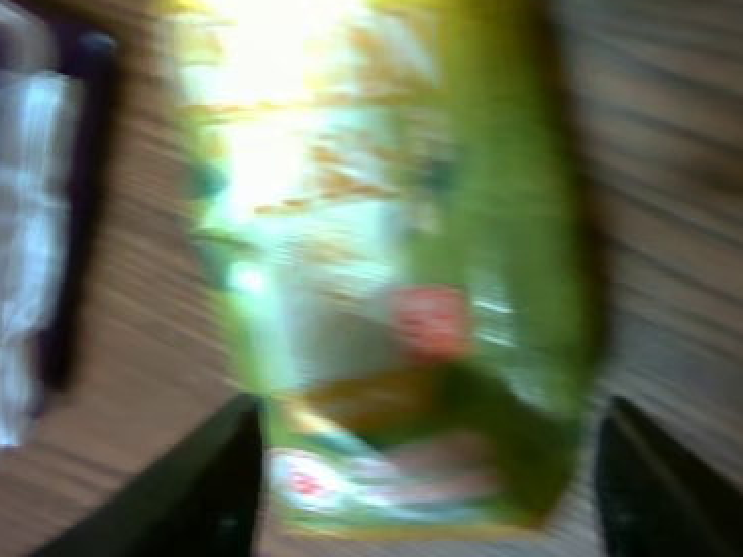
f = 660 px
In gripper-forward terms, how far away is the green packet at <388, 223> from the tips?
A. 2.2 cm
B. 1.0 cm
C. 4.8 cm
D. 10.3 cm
A
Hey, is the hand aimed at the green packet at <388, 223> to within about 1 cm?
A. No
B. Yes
A
